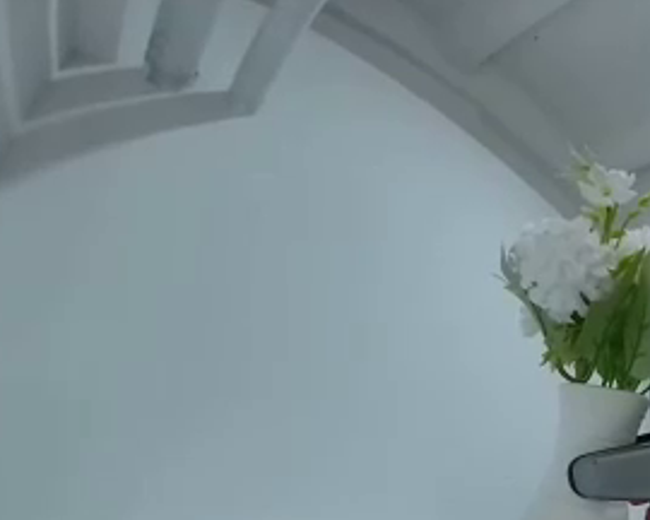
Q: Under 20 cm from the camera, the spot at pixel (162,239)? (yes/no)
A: No.
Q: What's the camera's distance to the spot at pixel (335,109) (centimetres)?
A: Around 49.5 cm.
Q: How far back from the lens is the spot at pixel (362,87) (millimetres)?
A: Around 511 mm.
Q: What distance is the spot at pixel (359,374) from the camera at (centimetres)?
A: Around 44.8 cm.
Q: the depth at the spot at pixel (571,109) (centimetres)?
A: Around 66.1 cm.
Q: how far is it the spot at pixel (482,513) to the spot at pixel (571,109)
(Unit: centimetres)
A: Around 81.8 cm.
